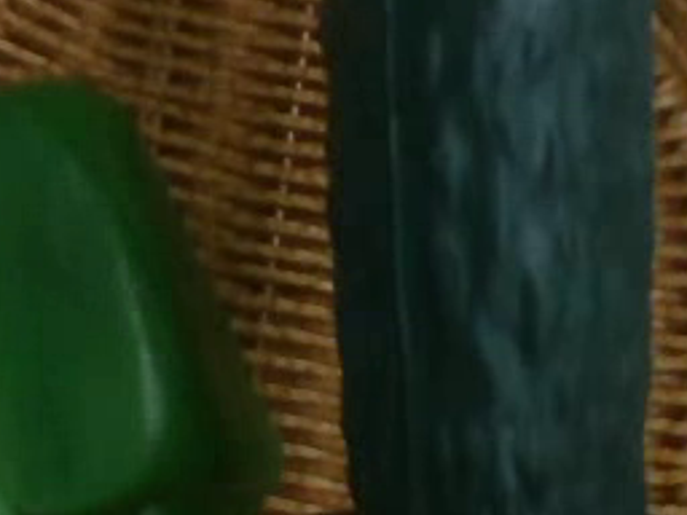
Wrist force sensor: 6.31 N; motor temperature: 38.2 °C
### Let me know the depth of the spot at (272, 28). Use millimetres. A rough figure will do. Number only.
304

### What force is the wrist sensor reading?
The wrist force sensor reads 6.31 N.

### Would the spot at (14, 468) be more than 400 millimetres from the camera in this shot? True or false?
False

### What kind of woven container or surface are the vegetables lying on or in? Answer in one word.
Wicker

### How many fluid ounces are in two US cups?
16 fluid ounces

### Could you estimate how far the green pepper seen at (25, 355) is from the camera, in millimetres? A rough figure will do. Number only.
255

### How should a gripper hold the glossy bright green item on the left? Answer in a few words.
Gently, without squeezing too hard

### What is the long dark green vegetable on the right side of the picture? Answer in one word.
Cucumber

